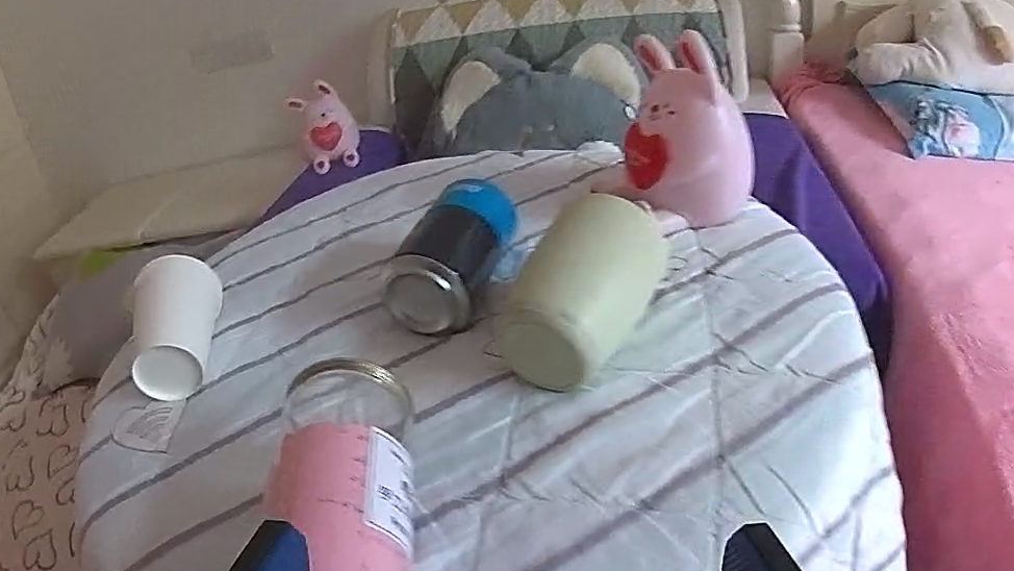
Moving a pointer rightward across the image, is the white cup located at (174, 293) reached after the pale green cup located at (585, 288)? no
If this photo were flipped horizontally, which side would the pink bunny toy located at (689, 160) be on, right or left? left
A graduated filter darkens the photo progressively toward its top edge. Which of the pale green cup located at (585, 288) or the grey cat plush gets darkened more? the grey cat plush
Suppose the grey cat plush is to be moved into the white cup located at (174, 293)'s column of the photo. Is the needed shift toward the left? yes
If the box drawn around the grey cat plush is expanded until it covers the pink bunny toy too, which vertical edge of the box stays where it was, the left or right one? left
